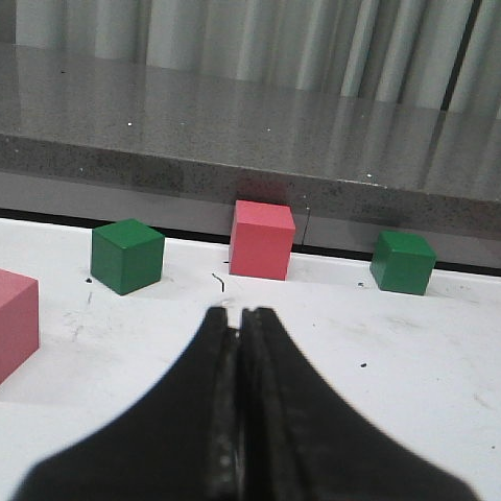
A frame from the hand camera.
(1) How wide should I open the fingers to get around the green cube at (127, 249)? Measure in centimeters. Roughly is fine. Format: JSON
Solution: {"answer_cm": 6}
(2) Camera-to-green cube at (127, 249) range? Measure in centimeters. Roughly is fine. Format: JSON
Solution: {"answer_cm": 45}
